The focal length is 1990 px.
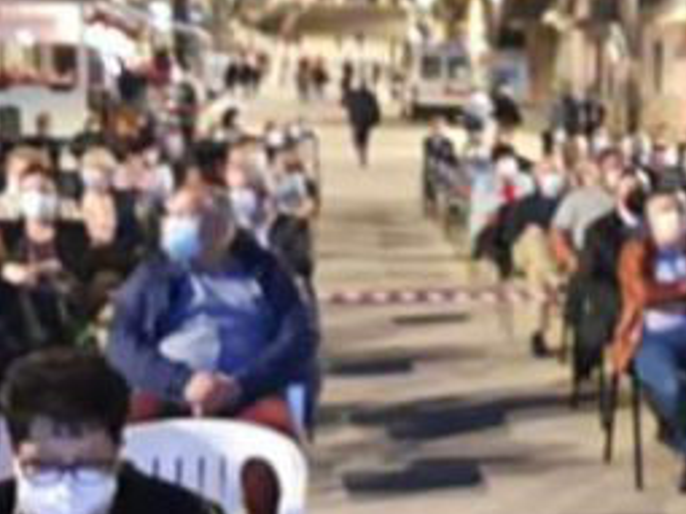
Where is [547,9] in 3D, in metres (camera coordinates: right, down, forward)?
(5.60, -6.79, 54.39)

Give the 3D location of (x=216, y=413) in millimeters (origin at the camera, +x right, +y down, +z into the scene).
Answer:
(-412, 511, 6583)

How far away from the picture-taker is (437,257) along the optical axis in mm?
19817

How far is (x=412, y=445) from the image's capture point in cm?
963

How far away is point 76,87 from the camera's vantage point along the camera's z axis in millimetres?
23694

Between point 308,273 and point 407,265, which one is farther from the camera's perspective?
point 407,265

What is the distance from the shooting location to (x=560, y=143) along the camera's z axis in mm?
19186

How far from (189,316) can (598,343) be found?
142 inches

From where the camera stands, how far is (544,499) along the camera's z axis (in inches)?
329

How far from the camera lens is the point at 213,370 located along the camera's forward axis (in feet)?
22.2

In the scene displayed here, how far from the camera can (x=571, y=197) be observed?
13.0m

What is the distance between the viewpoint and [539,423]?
10.2 metres

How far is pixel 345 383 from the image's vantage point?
11.6m

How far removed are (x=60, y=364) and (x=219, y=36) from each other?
6829 centimetres

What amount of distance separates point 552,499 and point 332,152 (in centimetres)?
2825

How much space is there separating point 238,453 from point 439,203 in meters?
17.8

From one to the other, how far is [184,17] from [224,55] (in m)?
2.16

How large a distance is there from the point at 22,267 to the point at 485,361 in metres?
4.98

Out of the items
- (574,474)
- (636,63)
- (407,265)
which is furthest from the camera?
(636,63)

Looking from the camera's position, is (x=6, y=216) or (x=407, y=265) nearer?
(x=6, y=216)

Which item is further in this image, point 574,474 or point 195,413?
point 574,474

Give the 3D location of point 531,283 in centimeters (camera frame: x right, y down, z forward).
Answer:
(137, 20, 1441)

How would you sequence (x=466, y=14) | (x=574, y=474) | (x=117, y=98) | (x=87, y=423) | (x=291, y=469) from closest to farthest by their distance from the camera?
(x=87, y=423) → (x=291, y=469) → (x=574, y=474) → (x=117, y=98) → (x=466, y=14)
